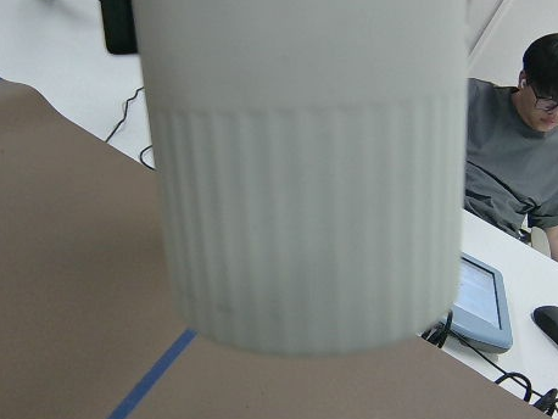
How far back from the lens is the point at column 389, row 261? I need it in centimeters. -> About 15.0 centimeters.
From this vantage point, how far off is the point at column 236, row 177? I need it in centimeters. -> About 14.3 centimeters.
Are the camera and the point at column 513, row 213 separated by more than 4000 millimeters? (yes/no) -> No.
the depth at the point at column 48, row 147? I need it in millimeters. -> About 626 millimeters.
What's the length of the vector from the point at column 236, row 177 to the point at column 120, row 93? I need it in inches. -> About 37.9 inches.
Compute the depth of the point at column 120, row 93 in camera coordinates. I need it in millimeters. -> About 1039 millimeters.
